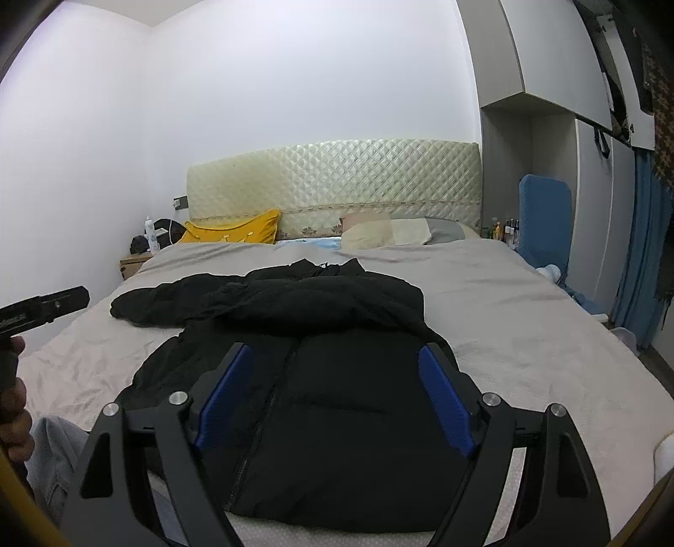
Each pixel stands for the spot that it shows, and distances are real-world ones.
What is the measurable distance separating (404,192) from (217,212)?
42.31 inches

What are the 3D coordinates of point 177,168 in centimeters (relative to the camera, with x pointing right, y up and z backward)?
(-107.3, 74.5, -141.5)

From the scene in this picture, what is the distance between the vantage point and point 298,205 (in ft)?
4.472

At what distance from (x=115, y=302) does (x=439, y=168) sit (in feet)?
5.091

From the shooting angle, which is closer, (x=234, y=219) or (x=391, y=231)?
(x=391, y=231)

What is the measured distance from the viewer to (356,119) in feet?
4.015

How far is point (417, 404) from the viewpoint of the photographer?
1.020 feet

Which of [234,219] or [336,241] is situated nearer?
[336,241]

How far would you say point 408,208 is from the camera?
1.295 meters

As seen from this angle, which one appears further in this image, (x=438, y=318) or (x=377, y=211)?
(x=377, y=211)

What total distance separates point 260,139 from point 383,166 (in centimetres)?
72.6

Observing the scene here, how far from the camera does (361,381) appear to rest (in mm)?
350

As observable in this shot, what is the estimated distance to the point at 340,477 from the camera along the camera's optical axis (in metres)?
0.207

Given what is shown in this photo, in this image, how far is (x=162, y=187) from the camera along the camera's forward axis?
4.831 feet

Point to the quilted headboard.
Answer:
(337, 176)

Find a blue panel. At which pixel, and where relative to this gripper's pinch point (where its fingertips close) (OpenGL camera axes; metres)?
(544,218), offset (0.923, 0.299, -0.714)

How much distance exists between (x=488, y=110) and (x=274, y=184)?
130.6 cm

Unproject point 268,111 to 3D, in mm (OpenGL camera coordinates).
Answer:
(-386, 967, -1240)

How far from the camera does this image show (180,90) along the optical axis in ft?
3.895
